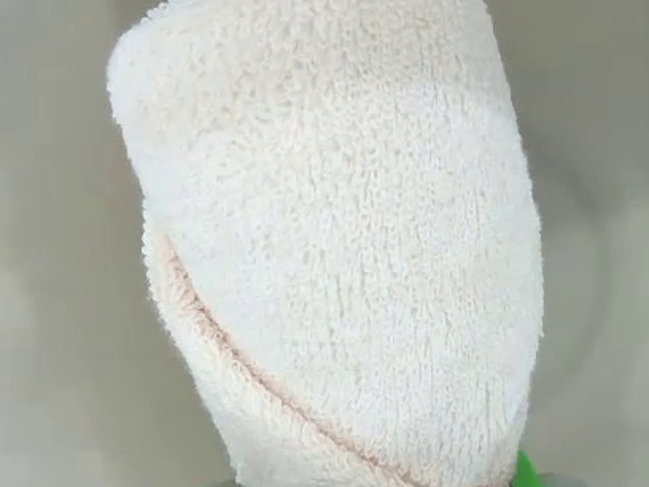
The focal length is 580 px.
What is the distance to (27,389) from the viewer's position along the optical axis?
160 millimetres

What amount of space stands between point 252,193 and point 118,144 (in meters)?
0.08

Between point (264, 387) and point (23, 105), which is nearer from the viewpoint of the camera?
point (264, 387)

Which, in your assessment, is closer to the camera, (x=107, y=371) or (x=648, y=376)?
(x=107, y=371)

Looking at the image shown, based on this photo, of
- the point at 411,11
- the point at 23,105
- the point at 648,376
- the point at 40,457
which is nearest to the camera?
the point at 411,11

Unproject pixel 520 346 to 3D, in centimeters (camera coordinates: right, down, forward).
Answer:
(3.4, 1.8, 9.4)

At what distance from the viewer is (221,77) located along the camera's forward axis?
0.08m

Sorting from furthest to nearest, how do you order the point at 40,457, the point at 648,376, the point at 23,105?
1. the point at 648,376
2. the point at 40,457
3. the point at 23,105

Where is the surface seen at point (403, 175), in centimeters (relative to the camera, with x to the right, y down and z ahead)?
(1.1, -1.0, 8.2)

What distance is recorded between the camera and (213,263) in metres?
0.09

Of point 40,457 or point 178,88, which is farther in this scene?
point 40,457

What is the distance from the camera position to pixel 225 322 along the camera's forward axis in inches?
3.62

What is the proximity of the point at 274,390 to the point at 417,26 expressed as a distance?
2.41 inches

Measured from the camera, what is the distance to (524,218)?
0.09 m

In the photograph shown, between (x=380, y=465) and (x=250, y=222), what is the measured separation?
4.7 cm

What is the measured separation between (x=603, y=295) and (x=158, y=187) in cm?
15.1

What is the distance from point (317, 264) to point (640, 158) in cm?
13.7

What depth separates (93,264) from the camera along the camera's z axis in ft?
0.51

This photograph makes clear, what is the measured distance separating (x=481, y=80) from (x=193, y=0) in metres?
0.04

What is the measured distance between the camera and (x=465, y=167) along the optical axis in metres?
0.08

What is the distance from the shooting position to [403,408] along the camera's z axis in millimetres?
90

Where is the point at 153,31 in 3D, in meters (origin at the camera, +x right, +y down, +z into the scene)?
(-0.026, -0.032, 0.081)

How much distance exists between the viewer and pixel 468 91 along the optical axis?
83 mm
